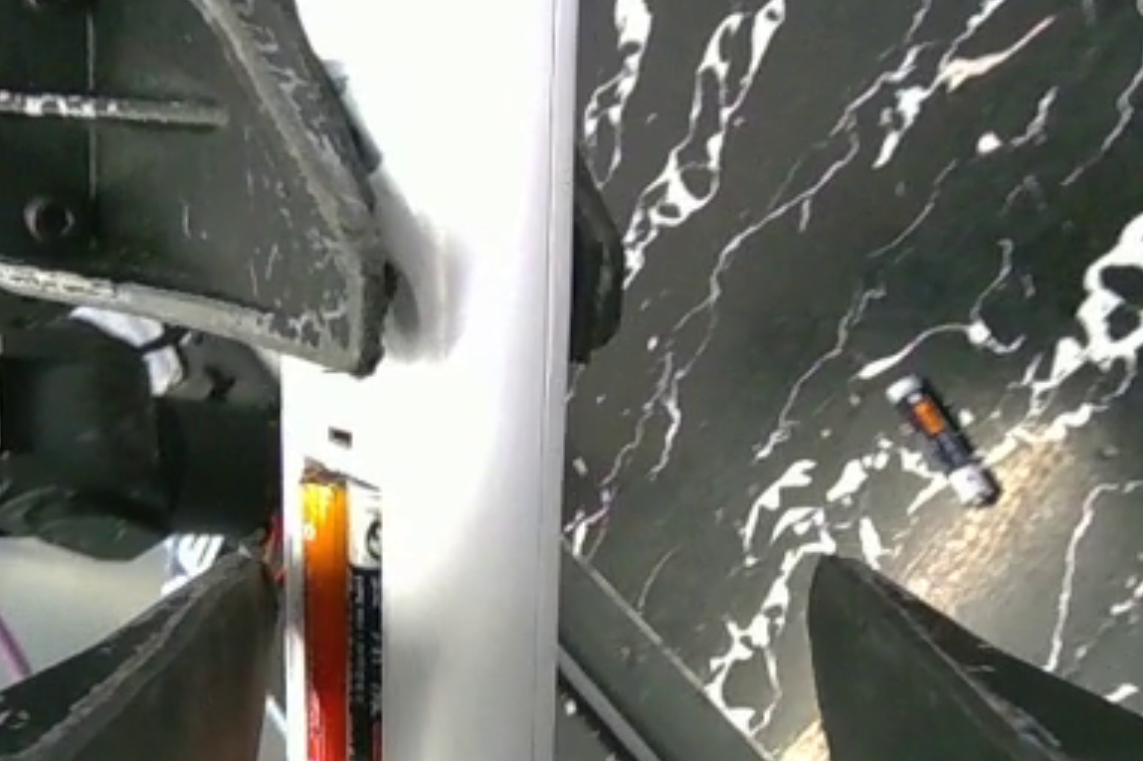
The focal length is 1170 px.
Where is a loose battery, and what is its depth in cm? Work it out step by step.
Location: (944, 440)
Endpoints: (903, 381), (986, 505)
Size in pixels = √((986 − 903)² + (505 − 381)²) = 149 px
Actual size ≈ 4.4 cm
Depth = focal length × actual size ÷ size in pixels = 1170 × 4.4 ÷ 149 = 34.6 cm
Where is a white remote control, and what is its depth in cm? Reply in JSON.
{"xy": [461, 302], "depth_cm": 11.8}
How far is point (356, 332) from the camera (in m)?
0.112
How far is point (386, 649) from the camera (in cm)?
13.0
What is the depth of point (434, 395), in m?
0.121
